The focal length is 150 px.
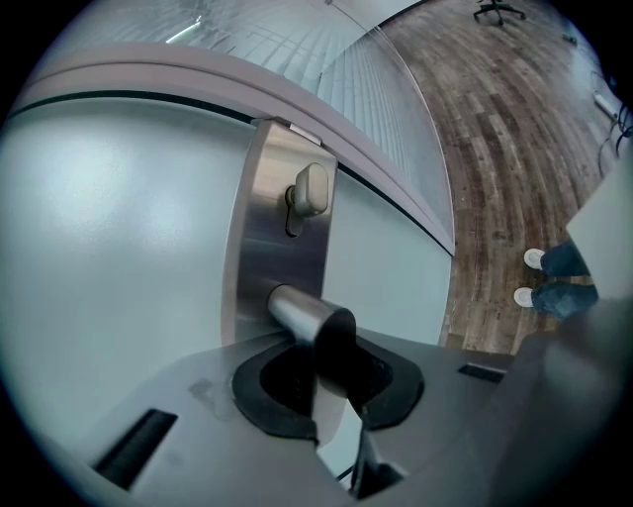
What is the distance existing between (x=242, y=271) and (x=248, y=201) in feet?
0.16

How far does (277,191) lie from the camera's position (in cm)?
10.2

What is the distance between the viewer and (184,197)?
0.08m

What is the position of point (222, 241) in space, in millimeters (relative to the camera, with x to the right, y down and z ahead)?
(-70, -8, 97)

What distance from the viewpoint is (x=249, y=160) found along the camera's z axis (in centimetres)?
9.7

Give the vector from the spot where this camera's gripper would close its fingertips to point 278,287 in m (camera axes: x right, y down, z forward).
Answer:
(-0.036, -0.029, -0.009)

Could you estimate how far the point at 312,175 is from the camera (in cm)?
8.7

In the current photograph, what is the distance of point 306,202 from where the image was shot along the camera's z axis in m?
0.09

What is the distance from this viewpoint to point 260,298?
98 millimetres

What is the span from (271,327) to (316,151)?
5.69 inches

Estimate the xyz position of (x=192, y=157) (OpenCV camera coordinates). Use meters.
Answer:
(-0.093, -0.070, 0.080)

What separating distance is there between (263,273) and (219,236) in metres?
0.04

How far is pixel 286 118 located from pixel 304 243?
0.11 meters

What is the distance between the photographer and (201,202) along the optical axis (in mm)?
87

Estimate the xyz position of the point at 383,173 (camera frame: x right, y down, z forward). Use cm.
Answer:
(8.1, -9.9, 16.6)

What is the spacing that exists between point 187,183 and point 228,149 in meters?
0.04

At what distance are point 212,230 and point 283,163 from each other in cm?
7.2

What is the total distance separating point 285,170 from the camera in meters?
0.10

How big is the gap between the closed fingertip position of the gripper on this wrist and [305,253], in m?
0.06

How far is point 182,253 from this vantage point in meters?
0.08
